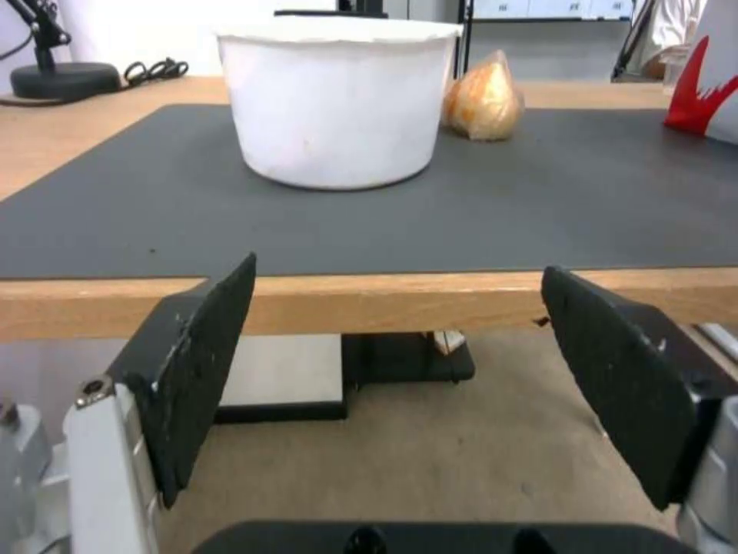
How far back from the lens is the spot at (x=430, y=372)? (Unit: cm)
126.1 centimetres

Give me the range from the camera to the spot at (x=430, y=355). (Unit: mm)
1313 millimetres

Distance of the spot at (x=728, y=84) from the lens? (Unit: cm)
41.9 centimetres

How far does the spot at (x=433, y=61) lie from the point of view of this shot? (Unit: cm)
30.0 centimetres

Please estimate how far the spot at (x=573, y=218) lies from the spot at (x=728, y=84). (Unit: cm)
30.8 centimetres

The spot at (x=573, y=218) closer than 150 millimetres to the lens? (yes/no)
no

